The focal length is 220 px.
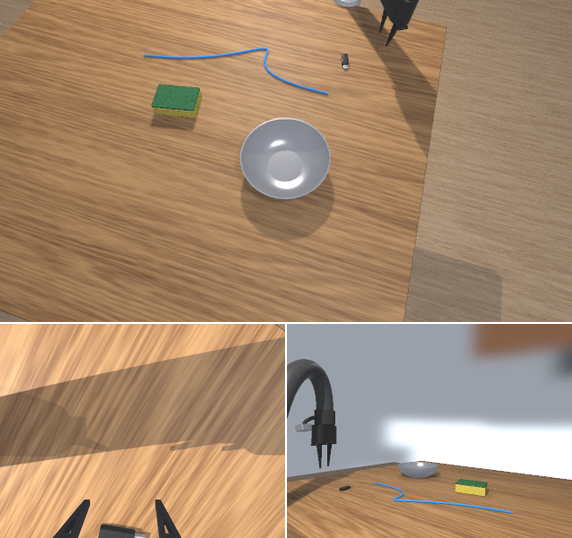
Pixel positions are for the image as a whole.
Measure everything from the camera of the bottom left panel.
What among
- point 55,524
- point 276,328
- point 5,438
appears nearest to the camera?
point 276,328

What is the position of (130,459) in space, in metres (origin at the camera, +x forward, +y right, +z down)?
(0.214, -0.012, 0.028)

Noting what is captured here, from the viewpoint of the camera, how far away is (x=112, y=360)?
189 mm

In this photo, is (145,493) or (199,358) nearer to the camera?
(199,358)

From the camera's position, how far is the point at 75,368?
0.623ft

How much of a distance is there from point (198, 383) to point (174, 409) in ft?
0.10

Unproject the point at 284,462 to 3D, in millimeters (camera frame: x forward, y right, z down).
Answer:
(217, 143, 32)

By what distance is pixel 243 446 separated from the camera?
21.2cm

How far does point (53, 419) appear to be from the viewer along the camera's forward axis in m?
0.20

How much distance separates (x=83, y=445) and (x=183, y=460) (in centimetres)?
9.9

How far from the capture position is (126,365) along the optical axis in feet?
0.62

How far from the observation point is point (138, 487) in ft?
0.73

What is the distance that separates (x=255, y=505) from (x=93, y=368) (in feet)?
0.70

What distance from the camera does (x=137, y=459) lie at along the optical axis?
0.701 ft

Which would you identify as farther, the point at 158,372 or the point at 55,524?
the point at 55,524

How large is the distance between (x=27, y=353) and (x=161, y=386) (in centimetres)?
12.0

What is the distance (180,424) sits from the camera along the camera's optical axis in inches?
8.08
